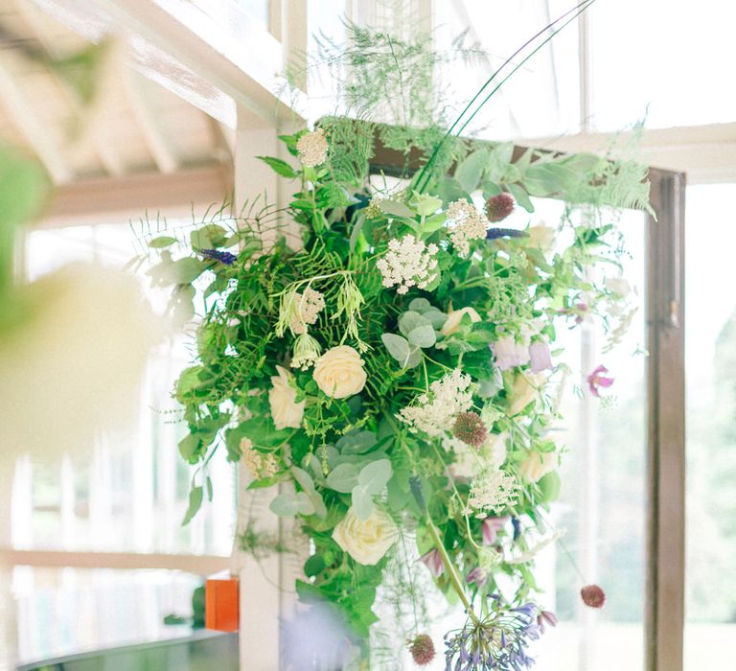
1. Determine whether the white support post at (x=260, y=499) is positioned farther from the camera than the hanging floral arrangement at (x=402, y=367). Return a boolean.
True
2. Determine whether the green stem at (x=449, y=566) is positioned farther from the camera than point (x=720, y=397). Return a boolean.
False
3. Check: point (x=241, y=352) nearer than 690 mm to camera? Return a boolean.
False
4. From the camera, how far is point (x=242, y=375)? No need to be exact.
~57 in
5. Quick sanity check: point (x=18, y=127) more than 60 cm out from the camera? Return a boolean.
True
